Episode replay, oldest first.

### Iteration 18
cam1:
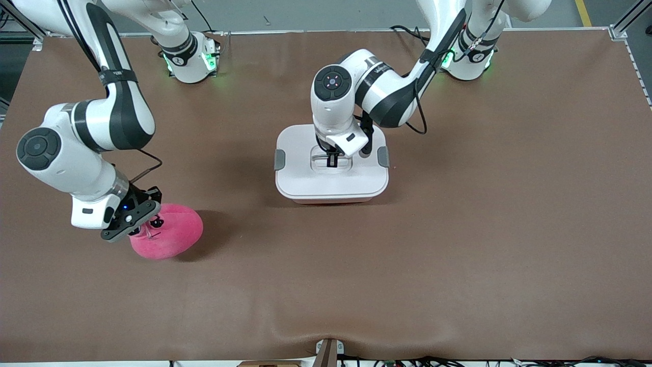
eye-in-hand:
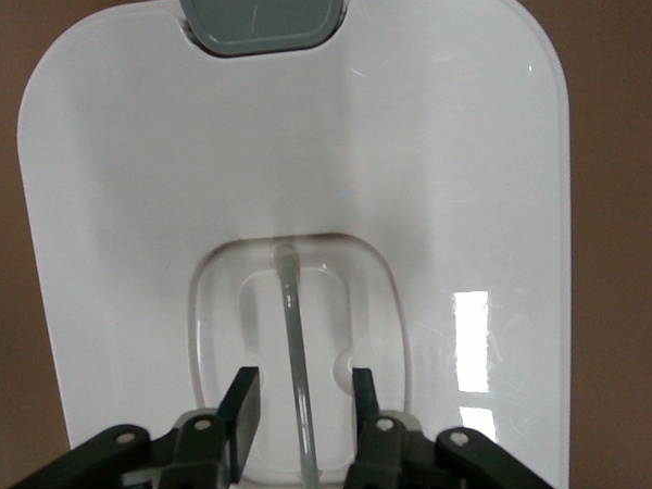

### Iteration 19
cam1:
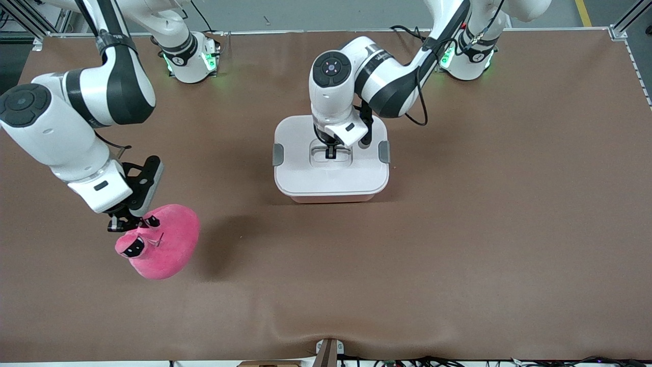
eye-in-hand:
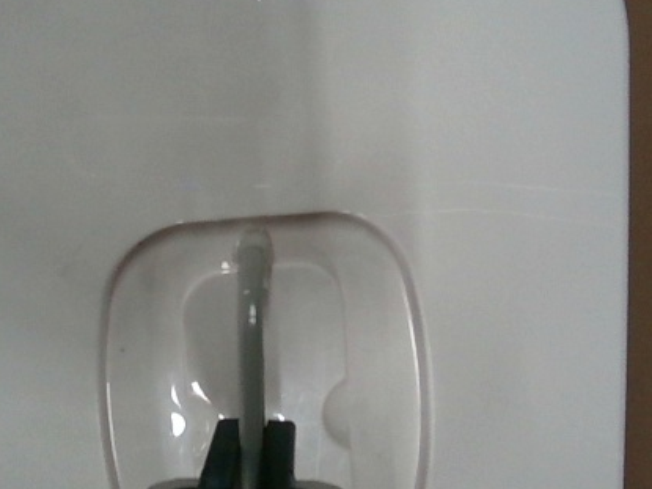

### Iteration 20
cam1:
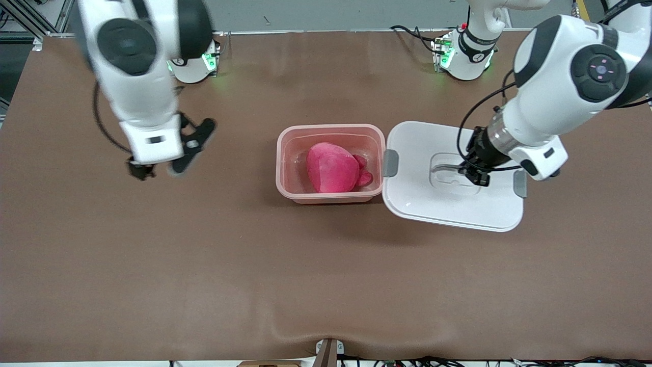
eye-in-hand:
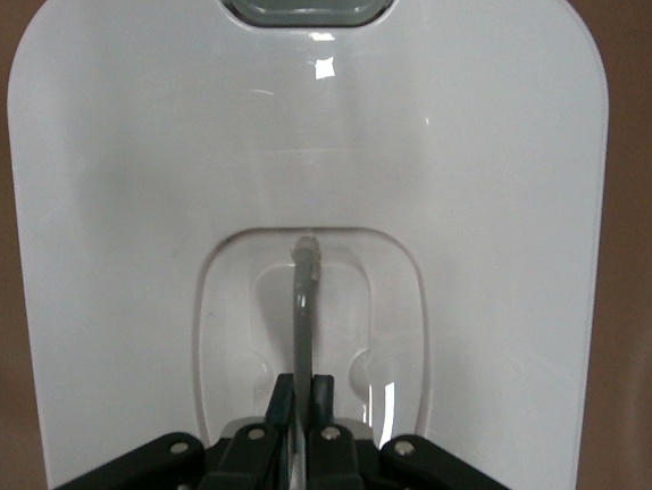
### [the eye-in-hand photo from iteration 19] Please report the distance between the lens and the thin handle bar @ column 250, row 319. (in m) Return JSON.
{"value_m": 0.191}

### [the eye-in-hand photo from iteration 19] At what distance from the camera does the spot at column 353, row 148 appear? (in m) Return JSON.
{"value_m": 0.207}

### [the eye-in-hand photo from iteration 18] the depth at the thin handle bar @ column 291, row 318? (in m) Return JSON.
{"value_m": 0.187}

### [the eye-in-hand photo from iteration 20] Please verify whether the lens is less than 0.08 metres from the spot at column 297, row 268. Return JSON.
{"value": false}

